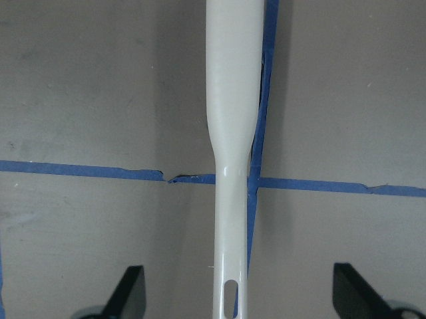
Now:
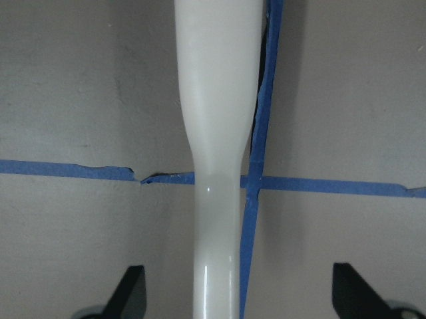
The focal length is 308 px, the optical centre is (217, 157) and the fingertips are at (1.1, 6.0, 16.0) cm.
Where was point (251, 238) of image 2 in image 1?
[252, 228]
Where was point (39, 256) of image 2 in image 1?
[82, 243]
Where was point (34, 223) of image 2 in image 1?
[81, 215]
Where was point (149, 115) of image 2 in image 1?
[177, 131]
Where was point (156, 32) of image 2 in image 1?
[185, 71]
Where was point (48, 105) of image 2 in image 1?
[102, 123]
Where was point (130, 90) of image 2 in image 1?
[164, 113]
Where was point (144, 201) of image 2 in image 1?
[170, 197]
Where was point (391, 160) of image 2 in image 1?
[354, 165]
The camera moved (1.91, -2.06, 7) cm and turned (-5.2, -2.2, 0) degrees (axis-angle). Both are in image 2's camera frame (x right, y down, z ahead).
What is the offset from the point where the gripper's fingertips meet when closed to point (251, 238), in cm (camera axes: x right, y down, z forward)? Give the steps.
In image 1: (252, 228)
Lens distortion: small
Without the rotation = (252, 228) rotated by (5.2, 2.2, 0) degrees = (263, 199)
Disparity in y = 199 - 238 = -39 px
Pixels from centre = 199 - 157 = 42 px
Depth = (focal length · move down - pixels from centre · move ahead) / disparity = (308 · (-2.06) - 42 · 7) / (-39) = (-634.48 - 294) / (-39) = -928.48 / (-39) = 23.8 cm
Right of the camera = (x - centre x) · depth / focal length = (251 - 217) · 23.8 / 308 = 2.6 cm
Down from the camera = (y - centre y) · depth / focal length = (238 - 157) · 23.8 / 308 = 6.3 cm
Offset = (right, down, depth) - fingertips = (2.6, 6.3, 23.8) - (1.1, 6.0, 16.0) = (1.5, 0.3, 7.8) cm
Between the fingers? no
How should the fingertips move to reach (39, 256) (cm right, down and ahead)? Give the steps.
In image 1: (82, 243)
Lens distortion: small
Without the rotation = (82, 243) rotated by (5.2, 2.2, 0) degrees = (98, 212)
Disparity in x = 98 - 39 = 59 px
Pixels from centre = 98 - 217 = -119 px
Depth = (focal length · move right - pixels from centre · move ahead) / disparity = (308 · 1.91 - (-119) · 7) / 59 = (588.28 - (-833)) / 59 = 1421.28 / 59 = 24.1 cm
Right of the camera = (x - centre x) · depth / focal length = (39 - 217) · 24.1 / 308 = -13.9 cm
Down from the camera = (y - centre y) · depth / focal length = (256 - 157) · 24.1 / 308 = 7.7 cm
Offset = (right, down, depth) - fingertips = (-13.9, 7.7, 24.1) - (1.1, 6.0, 16.0) = (-15.0, 1.7, 8.1) cm
Between the fingers? no
